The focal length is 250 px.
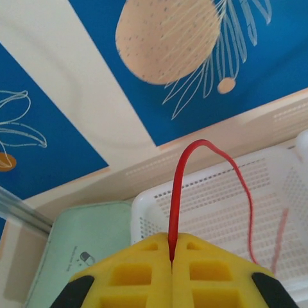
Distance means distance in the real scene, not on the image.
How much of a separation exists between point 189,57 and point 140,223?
0.336 meters

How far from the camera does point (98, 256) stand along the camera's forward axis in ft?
1.716

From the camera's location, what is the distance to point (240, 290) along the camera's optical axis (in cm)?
5.7

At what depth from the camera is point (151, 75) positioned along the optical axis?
460 millimetres

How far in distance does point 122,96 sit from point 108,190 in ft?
0.970

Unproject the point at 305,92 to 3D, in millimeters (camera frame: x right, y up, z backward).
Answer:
(336, 136, -535)

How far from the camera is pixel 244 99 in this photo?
0.528 metres

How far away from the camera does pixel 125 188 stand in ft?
2.251

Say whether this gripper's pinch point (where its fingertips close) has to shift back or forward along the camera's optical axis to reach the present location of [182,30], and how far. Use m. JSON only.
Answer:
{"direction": "forward", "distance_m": 0.315}

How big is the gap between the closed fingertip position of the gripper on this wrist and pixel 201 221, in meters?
0.496

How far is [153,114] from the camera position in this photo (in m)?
0.523

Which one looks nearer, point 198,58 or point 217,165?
point 198,58

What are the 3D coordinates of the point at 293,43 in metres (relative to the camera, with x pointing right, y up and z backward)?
(0.257, 0.203, -0.447)

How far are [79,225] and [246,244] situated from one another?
14.49 inches

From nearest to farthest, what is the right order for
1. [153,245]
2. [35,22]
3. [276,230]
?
[153,245], [35,22], [276,230]

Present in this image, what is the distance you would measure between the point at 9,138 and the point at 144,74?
29.8 cm

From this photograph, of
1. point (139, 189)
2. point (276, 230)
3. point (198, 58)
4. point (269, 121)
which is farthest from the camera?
point (139, 189)

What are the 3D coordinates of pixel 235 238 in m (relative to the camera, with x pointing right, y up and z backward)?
(0.168, -0.175, -0.513)

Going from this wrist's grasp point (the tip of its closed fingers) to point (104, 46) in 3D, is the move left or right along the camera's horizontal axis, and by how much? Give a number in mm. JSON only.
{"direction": "left", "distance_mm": 86}

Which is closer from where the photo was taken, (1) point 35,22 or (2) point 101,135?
(1) point 35,22

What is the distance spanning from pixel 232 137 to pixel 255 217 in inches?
7.67

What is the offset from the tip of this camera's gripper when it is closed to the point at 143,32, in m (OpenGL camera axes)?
(-0.023, 0.228, -0.310)

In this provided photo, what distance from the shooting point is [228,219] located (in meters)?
0.542

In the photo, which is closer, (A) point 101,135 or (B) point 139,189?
(A) point 101,135

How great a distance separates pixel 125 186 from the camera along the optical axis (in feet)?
2.237

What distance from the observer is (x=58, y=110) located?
486mm

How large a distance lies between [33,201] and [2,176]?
0.112 metres
